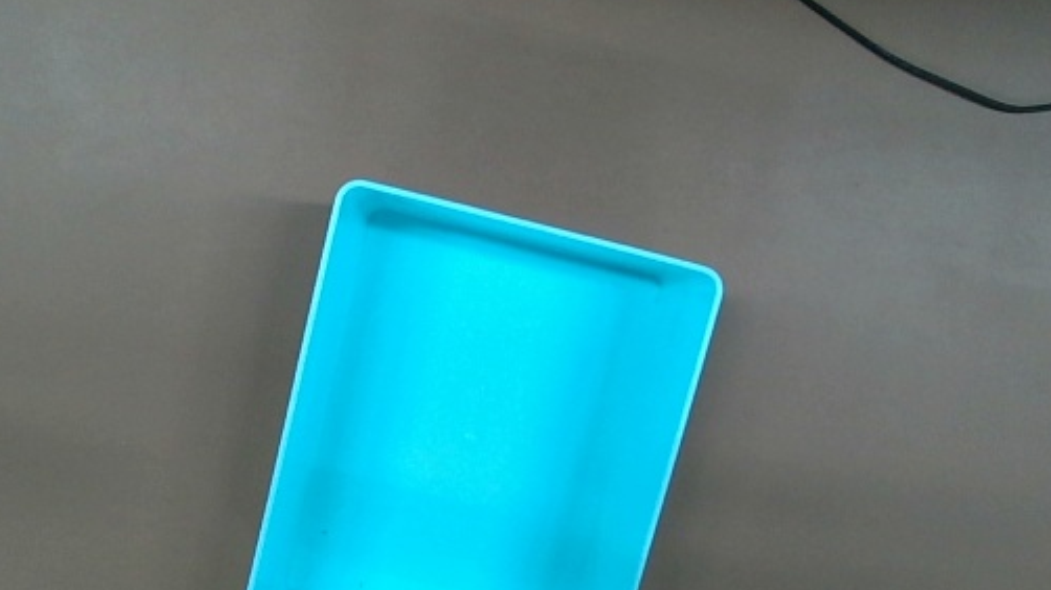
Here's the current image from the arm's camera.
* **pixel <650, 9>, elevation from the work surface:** 0.00 meters.
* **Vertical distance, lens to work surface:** 0.59 meters.
